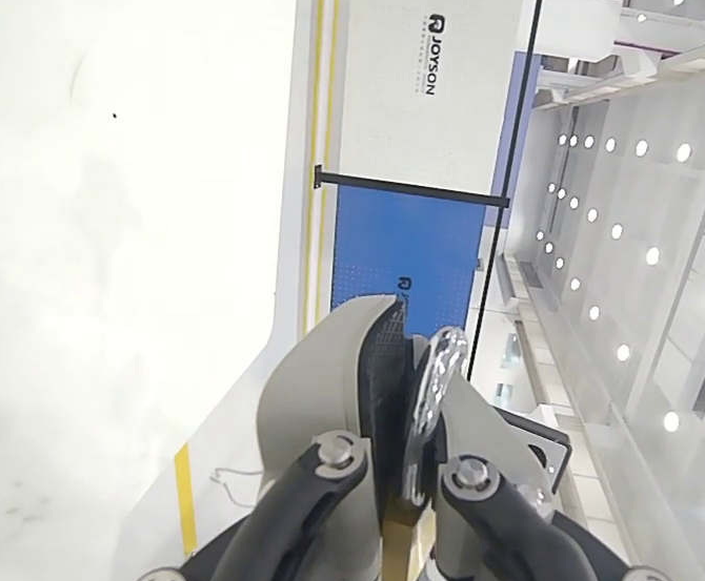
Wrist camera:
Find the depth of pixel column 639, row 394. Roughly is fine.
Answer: around 866 cm
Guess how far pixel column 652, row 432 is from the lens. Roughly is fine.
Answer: around 826 cm
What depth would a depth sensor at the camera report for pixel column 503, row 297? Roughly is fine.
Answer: around 1043 cm
